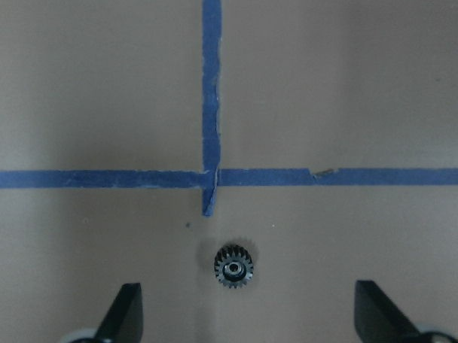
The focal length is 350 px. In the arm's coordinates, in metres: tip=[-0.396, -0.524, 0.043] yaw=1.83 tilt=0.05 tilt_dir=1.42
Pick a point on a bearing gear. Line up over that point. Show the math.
Bearing gear: pixel (233, 265)
Where the gripper would land: (238, 258)
Gap right in the picture ~ -0.003 m
Gap up in the picture ~ -0.006 m
Picture right, in the arm's axes = (cos(yaw), sin(yaw)) = (cos(1.83), sin(1.83)) = (-0.256, 0.967)
Picture up, in the arm's axes = (-sin(yaw), cos(yaw)) = (-0.967, -0.256)
Move = gap right * picture right + gap up * picture up = -0.003 * (-0.256, 0.967) + (-0.006) * (-0.967, -0.256) = (0.007, -0.001) m
New position = tip + move = (-0.396, -0.524) + (0.007, -0.001) = (-0.389, -0.525) m
Distance to move = sqrt(0.007**2 + (-0.001)**2) = 0.007 m
Lined up before the move (within 0.02 m)? 0.007 < 0.02, so yes
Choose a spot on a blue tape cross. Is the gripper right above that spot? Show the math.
Blue tape cross: pixel (211, 179)
Where the gripper would land: (238, 258)
Gap right in the picture ~ -0.014 m
Gap up in the picture ~ 0.044 m
Picture right, in the arm's axes = (cos(yaw), sin(yaw)) = (cos(1.83), sin(1.83)) = (-0.256, 0.967)
Picture up, in the arm's axes = (-sin(yaw), cos(yaw)) = (-0.967, -0.256)
Move = gap right * picture right + gap up * picture up = -0.014 * (-0.256, 0.967) + 0.044 * (-0.967, -0.256) = (-0.039, -0.025) m
New position = tip + move = (-0.396, -0.524) + (-0.039, -0.025) = (-0.435, -0.549) m
Distance to move = sqrt((-0.039)**2 + (-0.025)**2) = 0.046 m
Lined up (within 0.02 m)? 0.046 >= 0.02, so no
